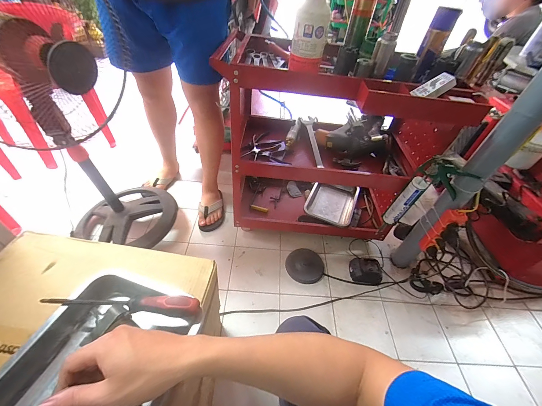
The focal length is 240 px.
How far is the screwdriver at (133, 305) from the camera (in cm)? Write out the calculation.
Edges: (41, 302), (200, 302)
Physical size parallel to the image plane ≈ 24.3 cm
Apparent size = 200 − 41 = 159 px
Depth = focal length × physical size ÷ apparent size = 240 × 24.3 ÷ 159 = 36.7 cm
